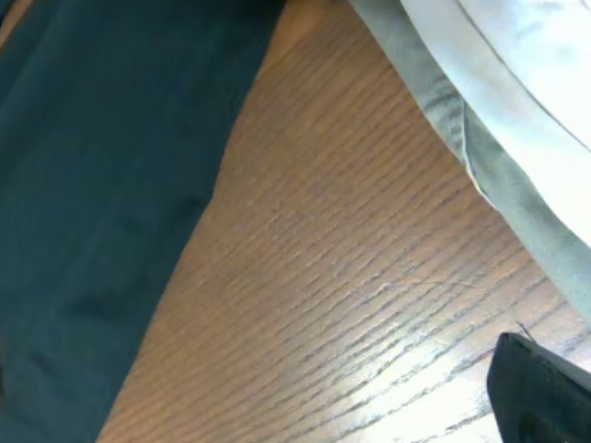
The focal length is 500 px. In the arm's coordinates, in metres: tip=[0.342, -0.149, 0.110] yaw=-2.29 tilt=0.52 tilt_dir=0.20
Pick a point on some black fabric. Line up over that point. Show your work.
Black fabric: at (20, 193)
Spot straight below the gripper: (366, 242)
Error right in the image ≈ -0.196 m
Error up in the image ≈ 0.009 m
Image right, in the arm's axes = (cos(yaw), sin(yaw)) = (cos(-2.29), sin(-2.29)) = (-0.659, -0.752)
Image up, in the arm's axes = (-sin(yaw), cos(yaw)) = (0.752, -0.659)
Move = error right · image right + error up · image up = -0.196 · (-0.659, -0.752) + 0.009 · (0.752, -0.659) = (0.136, 0.141) m
Goal = tip + move = (0.342, -0.149) + (0.136, 0.141) = (0.478, -0.008) m
Length of the move = √(0.136² + 0.141²) = 0.196 m
Already lined up (within 0.02 m)? 0.196 ≥ 0.02, so no
